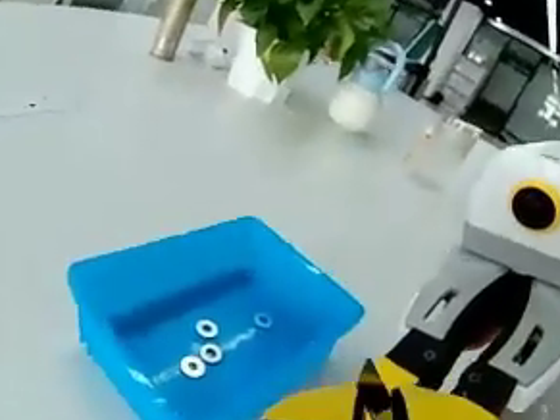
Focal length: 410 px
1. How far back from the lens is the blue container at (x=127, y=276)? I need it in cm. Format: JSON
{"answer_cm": 25.1}
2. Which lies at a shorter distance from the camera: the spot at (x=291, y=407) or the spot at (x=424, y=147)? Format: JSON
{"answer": "spot at (x=291, y=407)"}
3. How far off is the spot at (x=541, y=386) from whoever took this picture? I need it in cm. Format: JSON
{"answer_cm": 13.7}
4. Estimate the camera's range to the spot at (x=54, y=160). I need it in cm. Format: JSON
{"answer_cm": 37.4}
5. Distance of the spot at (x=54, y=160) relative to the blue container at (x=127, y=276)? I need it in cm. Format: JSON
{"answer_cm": 20.4}
